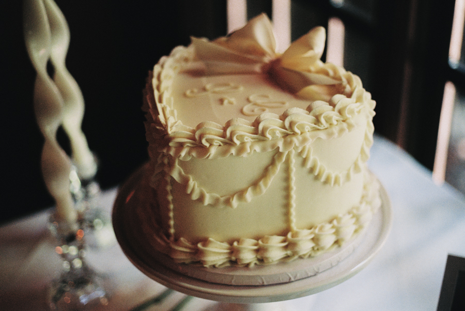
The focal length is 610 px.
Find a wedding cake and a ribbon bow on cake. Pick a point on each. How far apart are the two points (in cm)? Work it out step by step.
Wedding cake: at (255, 151), depth ≈ 57.0 cm
Ribbon bow on cake: at (270, 61), depth ≈ 70.9 cm
Offset in the image plane ≈ 10.8 cm
Depth offset = 70.9 - 57.0 = 13.9 cm
Straight-line distance = sqrt(offset in the image plane^2 + depth offset^2) = sqrt(10.8^2 + 13.9^2) = 17.6 cm
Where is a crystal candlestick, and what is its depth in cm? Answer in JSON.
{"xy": [74, 273], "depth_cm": 71.9}
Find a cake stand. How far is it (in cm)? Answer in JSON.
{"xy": [243, 291], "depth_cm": 56.9}
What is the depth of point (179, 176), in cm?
57.9
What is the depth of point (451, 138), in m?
0.893
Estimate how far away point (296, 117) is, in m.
0.569
